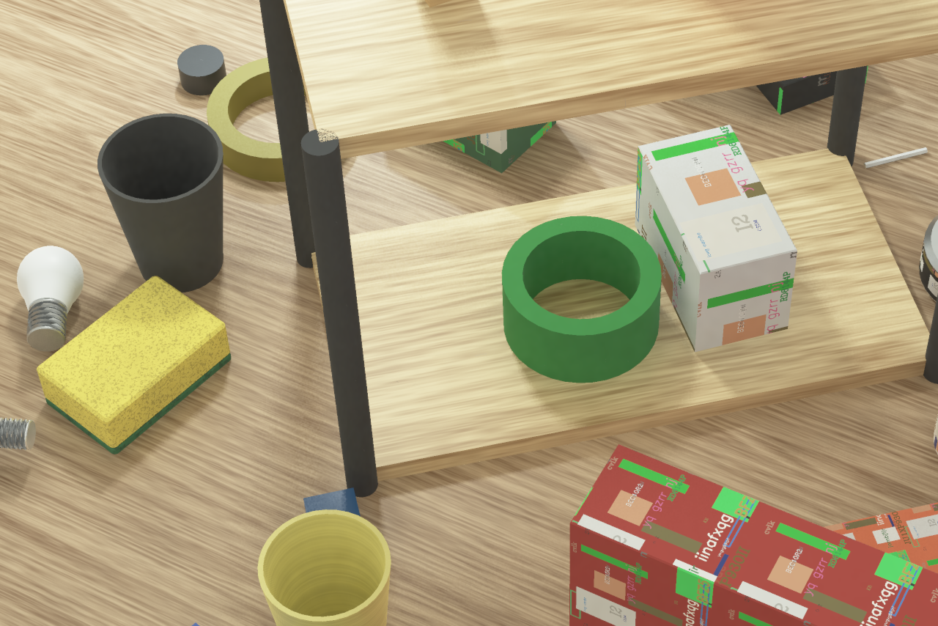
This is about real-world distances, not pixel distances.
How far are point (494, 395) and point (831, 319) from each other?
0.230 meters

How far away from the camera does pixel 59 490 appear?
1351 mm

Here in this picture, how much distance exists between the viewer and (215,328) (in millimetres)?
1386

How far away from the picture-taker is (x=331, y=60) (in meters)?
1.155

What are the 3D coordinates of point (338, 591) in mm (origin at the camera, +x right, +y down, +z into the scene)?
(-77, 164, 1250)

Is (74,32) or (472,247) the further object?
(74,32)

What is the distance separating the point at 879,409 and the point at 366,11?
43.8 centimetres

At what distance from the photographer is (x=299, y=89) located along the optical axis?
134.4 centimetres

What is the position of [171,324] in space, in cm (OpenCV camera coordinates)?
(-19.4, 0.7, 139.0)

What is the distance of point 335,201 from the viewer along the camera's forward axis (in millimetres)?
1136

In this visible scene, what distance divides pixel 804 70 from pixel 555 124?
41.6cm

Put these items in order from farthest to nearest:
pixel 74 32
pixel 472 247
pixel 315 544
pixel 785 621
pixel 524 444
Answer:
pixel 74 32 → pixel 472 247 → pixel 524 444 → pixel 315 544 → pixel 785 621

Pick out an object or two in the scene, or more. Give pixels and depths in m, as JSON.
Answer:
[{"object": "sponge", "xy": [134, 363], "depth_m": 1.369}]

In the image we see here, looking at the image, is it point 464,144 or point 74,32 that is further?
point 74,32

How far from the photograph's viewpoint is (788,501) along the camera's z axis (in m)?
1.326

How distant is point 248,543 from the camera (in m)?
1.320

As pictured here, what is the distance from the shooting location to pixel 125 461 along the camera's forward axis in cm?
136.4

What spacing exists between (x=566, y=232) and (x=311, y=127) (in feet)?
0.836
